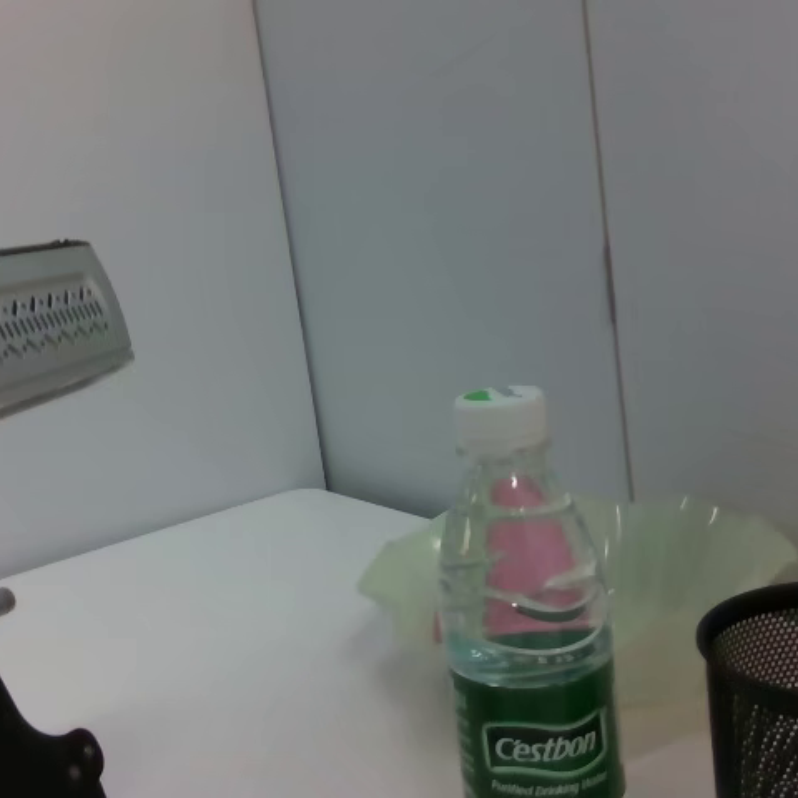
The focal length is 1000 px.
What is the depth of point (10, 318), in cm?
31.5
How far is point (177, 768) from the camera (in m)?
0.50
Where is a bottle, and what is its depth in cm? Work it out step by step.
Position in the image: (522, 589)
Endpoints: (441, 603), (605, 588)
Size in the image = √((605 - 441)² + (603 - 588)²) = 165 px
True size ≈ 5.8 cm
Distance = focal length · true size / size in the image = 1000 · 5.8 / 165 = 35.2 cm
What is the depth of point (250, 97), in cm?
93.1
